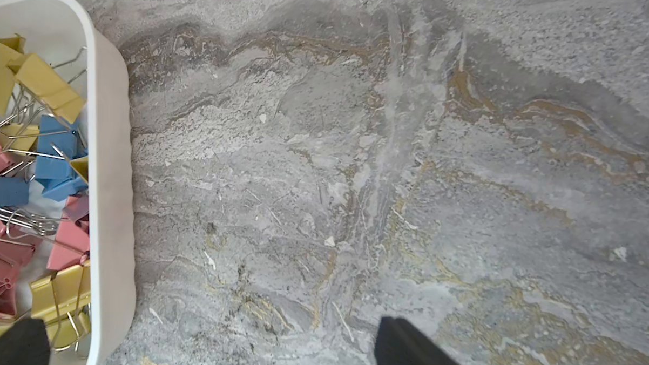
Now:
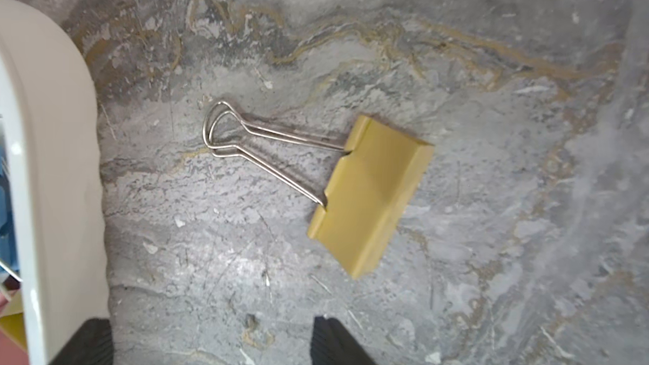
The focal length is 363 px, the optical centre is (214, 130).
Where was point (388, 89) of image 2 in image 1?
[276, 70]
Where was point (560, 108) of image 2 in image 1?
[366, 69]
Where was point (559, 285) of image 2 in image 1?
[394, 175]
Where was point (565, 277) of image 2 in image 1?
[396, 170]
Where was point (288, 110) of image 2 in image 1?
[226, 88]
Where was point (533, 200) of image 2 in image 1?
[365, 122]
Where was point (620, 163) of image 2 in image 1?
[406, 94]
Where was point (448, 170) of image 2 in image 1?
[315, 111]
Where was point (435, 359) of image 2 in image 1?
[331, 242]
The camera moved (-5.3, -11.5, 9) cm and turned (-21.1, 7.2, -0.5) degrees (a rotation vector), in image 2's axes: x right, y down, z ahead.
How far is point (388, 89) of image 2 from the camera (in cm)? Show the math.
Match in image 1: (276, 70)
Lens distortion: small
Without the rotation = (276, 70) rotated by (21.1, -7.2, 0.5) degrees = (236, -81)
Disparity in y = -81 − 89 = -170 px
Pixels from centre = -81 − 130 = -211 px
Depth = (focal length × move down − pixels from centre × move ahead) ÷ disparity = (363 × (-11.5) − (-211) × 9) ÷ (-170) = (-4174.5 − (-1899)) ÷ (-170) = -2275.5 ÷ (-170) = 13.4 cm
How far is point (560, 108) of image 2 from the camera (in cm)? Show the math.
Match in image 1: (366, 69)
Lens distortion: small
Without the rotation = (366, 69) rotated by (21.1, -7.2, 0.5) degrees = (333, -77)
Disparity in x = 333 − 560 = -227 px
Pixels from centre = 333 − 214 = 119 px
Depth = (focal length × move right − pixels from centre × move ahead) ÷ disparity = (363 × (-5.3) − 119 × 9) ÷ (-227) = (-1923.9 − 1071) ÷ (-227) = -2994.9 ÷ (-227) = 13.2 cm
